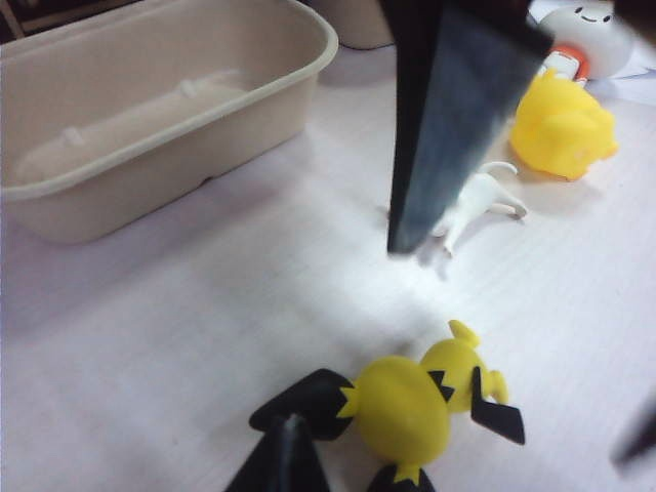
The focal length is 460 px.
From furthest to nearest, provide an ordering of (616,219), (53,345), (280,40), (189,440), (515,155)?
1. (280,40)
2. (515,155)
3. (616,219)
4. (53,345)
5. (189,440)

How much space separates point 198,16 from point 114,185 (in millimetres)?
143

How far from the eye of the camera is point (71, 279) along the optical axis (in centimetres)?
19.3

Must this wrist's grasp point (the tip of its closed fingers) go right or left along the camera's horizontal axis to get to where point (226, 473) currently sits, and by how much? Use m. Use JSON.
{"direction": "left", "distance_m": 0.026}

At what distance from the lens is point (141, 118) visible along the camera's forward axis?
0.853ft

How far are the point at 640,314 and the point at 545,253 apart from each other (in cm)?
4.2

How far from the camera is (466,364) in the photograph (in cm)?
14.4

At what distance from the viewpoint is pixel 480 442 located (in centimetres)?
15.5

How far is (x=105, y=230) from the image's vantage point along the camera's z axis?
202 mm

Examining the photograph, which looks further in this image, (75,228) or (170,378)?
(75,228)

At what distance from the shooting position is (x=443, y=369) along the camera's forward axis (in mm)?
142

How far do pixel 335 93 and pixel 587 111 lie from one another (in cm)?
13.7

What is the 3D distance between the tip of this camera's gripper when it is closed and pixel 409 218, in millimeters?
63

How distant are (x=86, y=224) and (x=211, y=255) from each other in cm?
5.1

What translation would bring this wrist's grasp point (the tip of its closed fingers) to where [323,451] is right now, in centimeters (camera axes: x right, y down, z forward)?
(0.5, 2.9, 5.7)

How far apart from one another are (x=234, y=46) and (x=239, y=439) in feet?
0.771

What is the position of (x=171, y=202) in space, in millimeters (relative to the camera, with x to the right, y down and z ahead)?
(-78, -21, 221)

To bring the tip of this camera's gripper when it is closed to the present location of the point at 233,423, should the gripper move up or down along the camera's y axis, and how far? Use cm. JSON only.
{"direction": "down", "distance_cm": 2.2}

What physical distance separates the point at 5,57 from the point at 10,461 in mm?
173

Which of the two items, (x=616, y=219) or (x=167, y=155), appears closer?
(x=167, y=155)

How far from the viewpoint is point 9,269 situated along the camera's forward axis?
7.71 inches

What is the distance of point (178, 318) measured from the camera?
0.598 ft

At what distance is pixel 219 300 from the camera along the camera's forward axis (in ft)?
0.616

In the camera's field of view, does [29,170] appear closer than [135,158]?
No

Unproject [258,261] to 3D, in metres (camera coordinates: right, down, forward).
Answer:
(-0.034, 0.006, 0.200)

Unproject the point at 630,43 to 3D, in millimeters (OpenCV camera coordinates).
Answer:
(169, -117, 268)

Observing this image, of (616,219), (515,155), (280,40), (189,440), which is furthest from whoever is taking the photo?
(280,40)
